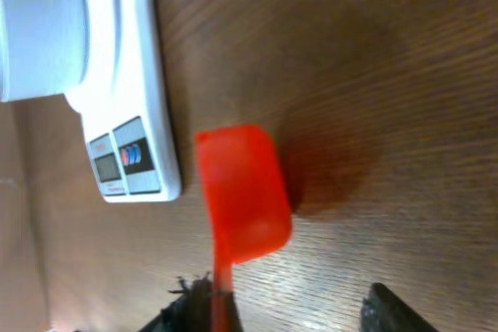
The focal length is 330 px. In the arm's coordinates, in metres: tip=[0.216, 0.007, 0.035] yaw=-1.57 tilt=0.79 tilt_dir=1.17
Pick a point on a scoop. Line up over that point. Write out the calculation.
Scoop: at (243, 194)
Spot straight below the gripper: (377, 253)
Gap right in the image ≈ -0.039 m
Gap up in the image ≈ 0.023 m
Image right, in the arm's axes = (cos(yaw), sin(yaw)) = (cos(-1.57), sin(-1.57)) = (0.001, -1.000)
Image up, in the arm's axes = (-sin(yaw), cos(yaw)) = (1.000, 0.001)
Move = gap right × image right + gap up × image up = -0.039 × (0.001, -1.000) + 0.023 × (1.000, 0.001) = (0.023, 0.039) m
Goal = tip + move = (0.216, 0.007) + (0.023, 0.039) = (0.239, 0.046) m
Distance to move = √(0.023² + 0.039²) = 0.045 m
Already lined up (within 0.02 m)? 0.045 ≥ 0.02, so no
